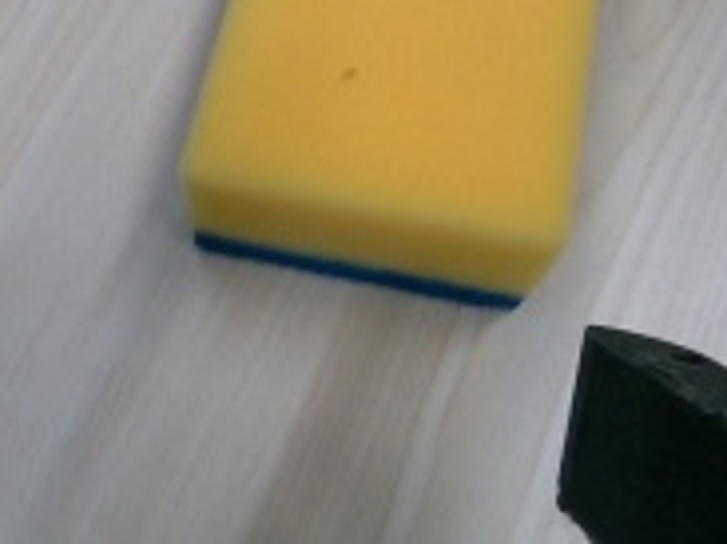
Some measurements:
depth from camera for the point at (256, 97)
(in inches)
6.4 inches
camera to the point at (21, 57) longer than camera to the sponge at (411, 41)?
yes
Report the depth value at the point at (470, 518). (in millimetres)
172 millimetres
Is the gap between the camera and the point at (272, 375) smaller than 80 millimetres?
no
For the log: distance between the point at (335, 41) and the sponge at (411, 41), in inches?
0.6 inches
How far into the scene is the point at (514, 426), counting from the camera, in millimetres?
180 millimetres
